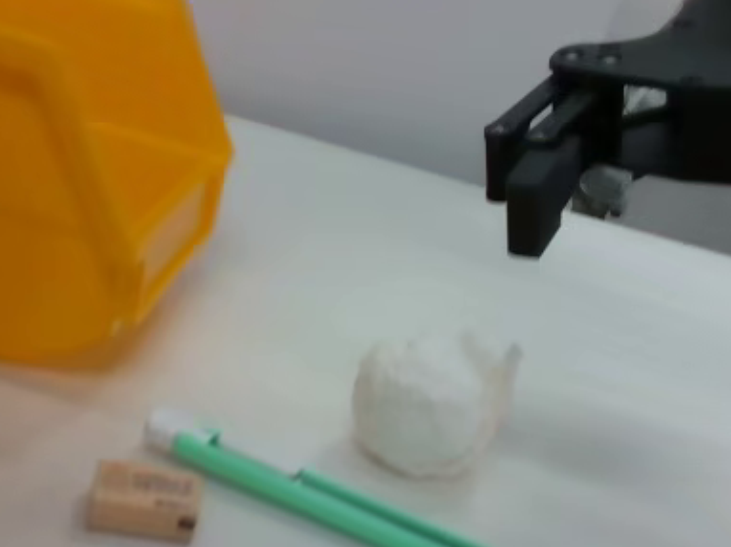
Pixel (x=664, y=312) — depth? No need to be exact. 63 centimeters
What is the depth value of pixel (x=297, y=333)? No need to be exact. 49 centimeters
At what distance from the camera does pixel (x=44, y=316) appear? No need to be exact. 39 centimeters
Out of pixel (x=703, y=236) and pixel (x=62, y=331), which is closer in? pixel (x=62, y=331)
What's the depth to pixel (x=699, y=14)? No need to be exact. 35 centimeters
quick q: pixel (x=379, y=398) under 53 centimeters from the cam? yep
